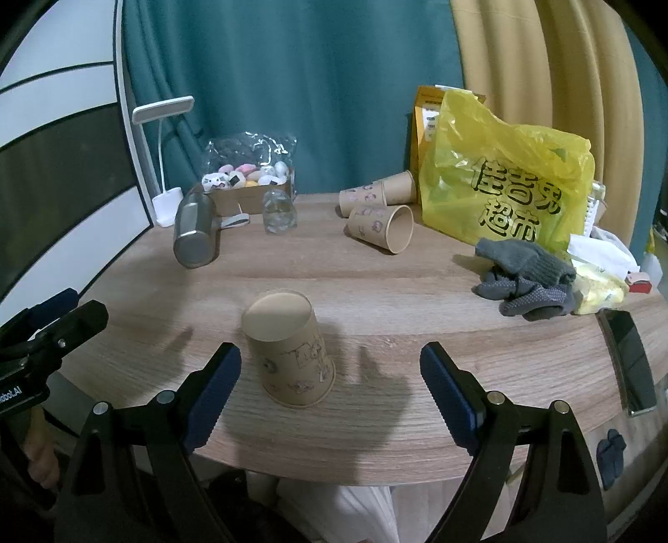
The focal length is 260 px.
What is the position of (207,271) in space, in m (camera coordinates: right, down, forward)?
(-0.202, -0.003, 0.383)

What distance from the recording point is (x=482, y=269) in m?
0.328

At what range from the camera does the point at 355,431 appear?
179mm

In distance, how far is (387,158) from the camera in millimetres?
553

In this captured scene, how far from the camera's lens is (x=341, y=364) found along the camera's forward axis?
0.772 ft

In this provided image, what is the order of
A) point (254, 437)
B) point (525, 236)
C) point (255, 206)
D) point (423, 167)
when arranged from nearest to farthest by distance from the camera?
point (254, 437) → point (525, 236) → point (423, 167) → point (255, 206)

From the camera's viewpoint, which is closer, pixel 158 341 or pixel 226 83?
pixel 158 341

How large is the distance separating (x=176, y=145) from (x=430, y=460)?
779 mm

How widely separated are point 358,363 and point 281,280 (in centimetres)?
16.6

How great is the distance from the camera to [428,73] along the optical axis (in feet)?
1.370

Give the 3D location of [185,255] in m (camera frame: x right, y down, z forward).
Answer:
(-0.237, -0.029, 0.370)

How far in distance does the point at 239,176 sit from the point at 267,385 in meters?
0.473

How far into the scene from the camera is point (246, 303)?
317 mm

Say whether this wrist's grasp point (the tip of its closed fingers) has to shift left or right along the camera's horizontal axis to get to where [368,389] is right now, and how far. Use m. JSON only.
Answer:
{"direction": "right", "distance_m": 0.031}

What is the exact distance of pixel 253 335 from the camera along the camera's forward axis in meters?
0.166

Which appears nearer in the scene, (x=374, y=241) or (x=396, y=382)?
(x=396, y=382)

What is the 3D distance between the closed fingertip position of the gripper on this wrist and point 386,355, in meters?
0.130

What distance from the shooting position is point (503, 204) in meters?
0.331

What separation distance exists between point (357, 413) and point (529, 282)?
0.788ft

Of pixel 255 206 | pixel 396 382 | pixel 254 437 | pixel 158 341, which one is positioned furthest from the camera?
pixel 255 206

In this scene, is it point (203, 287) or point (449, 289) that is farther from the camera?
point (203, 287)

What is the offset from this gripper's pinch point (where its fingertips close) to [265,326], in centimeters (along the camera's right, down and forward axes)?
(-4.7, 0.0, 4.3)

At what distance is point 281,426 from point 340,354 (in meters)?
0.092

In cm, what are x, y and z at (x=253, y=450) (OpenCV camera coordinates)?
(-6.4, 14.5, 16.8)

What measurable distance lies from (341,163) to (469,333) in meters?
0.511

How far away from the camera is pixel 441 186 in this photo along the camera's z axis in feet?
1.323

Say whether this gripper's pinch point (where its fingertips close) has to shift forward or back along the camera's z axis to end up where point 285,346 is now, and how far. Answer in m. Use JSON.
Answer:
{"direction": "forward", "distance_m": 0.035}
